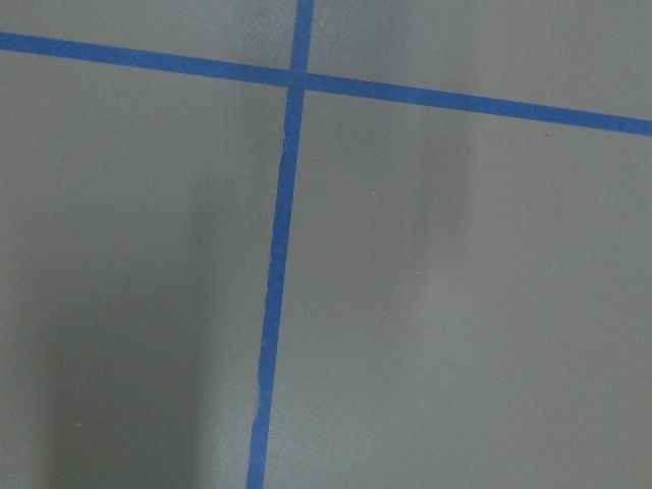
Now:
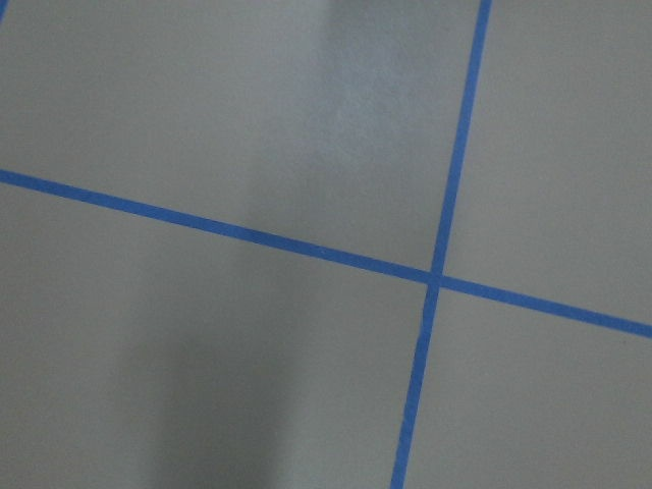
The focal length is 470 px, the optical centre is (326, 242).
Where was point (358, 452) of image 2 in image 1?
[218, 310]
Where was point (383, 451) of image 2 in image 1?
[251, 304]
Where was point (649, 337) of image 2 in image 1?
[576, 128]
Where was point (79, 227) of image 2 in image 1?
out of view
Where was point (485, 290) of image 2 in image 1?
[365, 88]
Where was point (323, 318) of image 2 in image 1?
[151, 146]
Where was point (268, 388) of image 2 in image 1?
[89, 245]
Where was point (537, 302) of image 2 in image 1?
[434, 96]
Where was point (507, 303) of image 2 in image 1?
[396, 101]
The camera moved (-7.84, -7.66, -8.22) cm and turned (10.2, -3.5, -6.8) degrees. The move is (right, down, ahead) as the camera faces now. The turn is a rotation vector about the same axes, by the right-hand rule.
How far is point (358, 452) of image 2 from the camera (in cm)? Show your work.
In image 1: (218, 310)
Lens distortion: small
Without the rotation = (218, 310) rotated by (-10.2, 3.5, 6.8) degrees = (232, 385)
Parallax in x = 232 - 358 = -126 px
Pixels from centre = 232 - 326 = -94 px
Depth = (focal length * move right - pixels from centre * move ahead) / parallax = (470 * (-7.84) - (-94) * (-8.22)) / (-126) = (-3684.8 - 772.68) / (-126) = -4457.48 / (-126) = 35.4 cm
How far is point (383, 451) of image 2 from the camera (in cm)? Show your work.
In image 1: (251, 304)
Lens distortion: small
Without the rotation = (251, 304) rotated by (-10.2, 3.5, 6.8) degrees = (266, 383)
Parallax in x = 266 - 383 = -117 px
Pixels from centre = 266 - 326 = -60 px
Depth = (focal length * move right - pixels from centre * move ahead) / parallax = (470 * (-7.84) - (-60) * (-8.22)) / (-117) = (-3684.8 - 493.2) / (-117) = -4178 / (-117) = 35.7 cm
